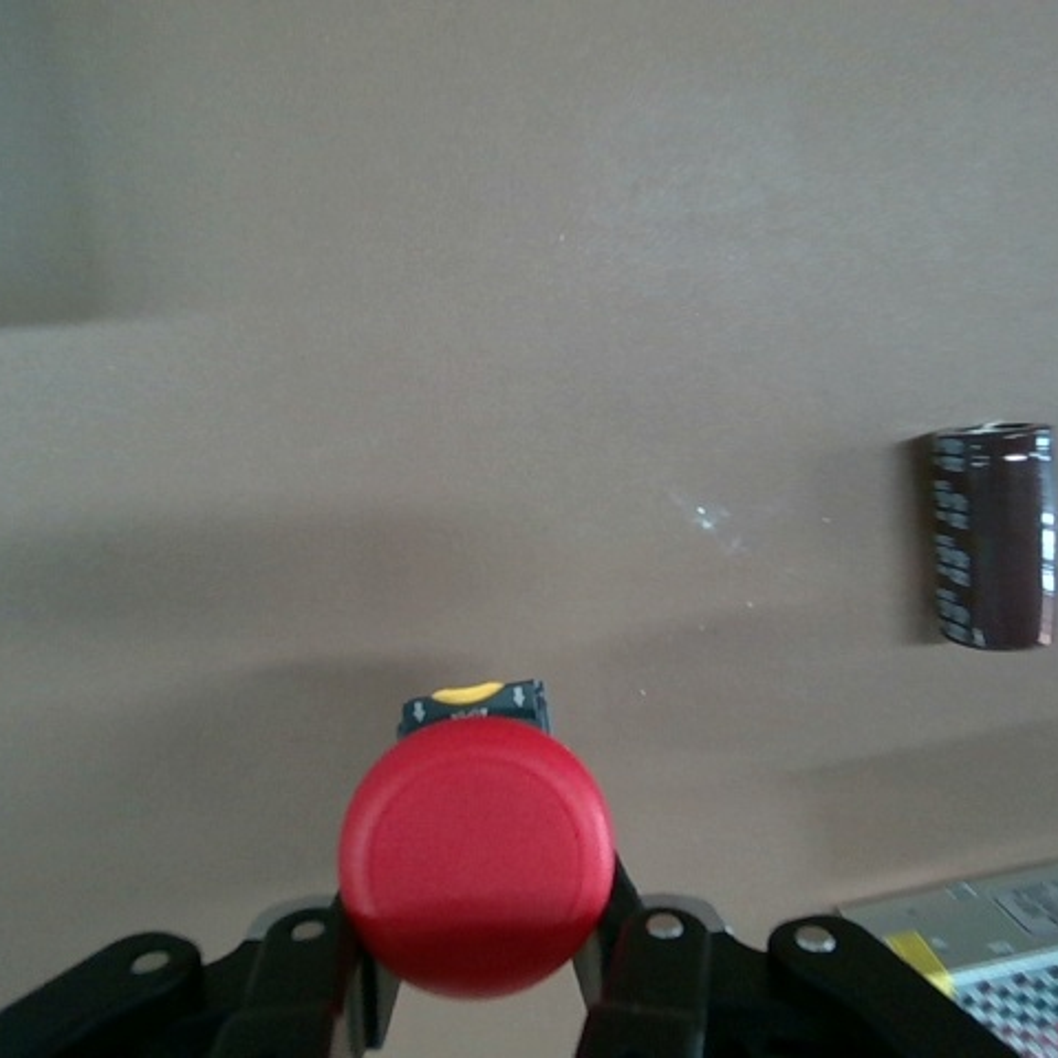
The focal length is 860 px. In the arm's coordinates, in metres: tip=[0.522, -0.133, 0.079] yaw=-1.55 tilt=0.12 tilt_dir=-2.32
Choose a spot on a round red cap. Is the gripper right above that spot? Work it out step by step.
Round red cap: at (477, 856)
Spot straight below the gripper: (486, 703)
Gap right in the picture ≈ -0.002 m
Gap up in the picture ≈ 0.026 m (as if seen from straight overhead; perspective puts the point's pixel below the landing spot)
Picture right, in the arm's axes = (cos(yaw), sin(yaw)) = (cos(-1.55), sin(-1.55)) = (0.021, -1.000)
Picture up, in the arm's axes = (-sin(yaw), cos(yaw)) = (1.000, 0.021)
Move = gap right · picture right + gap up · picture up = -0.002 · (0.021, -1.000) + 0.026 · (1.000, 0.021) = (0.026, 0.003) m
New position = tip + move = (0.522, -0.133) + (0.026, 0.003) = (0.548, -0.130) m
Distance to move = √(0.026² + 0.003²) = 0.026 m
Lined up (within 0.02 m)? 0.026 ≥ 0.02, so no
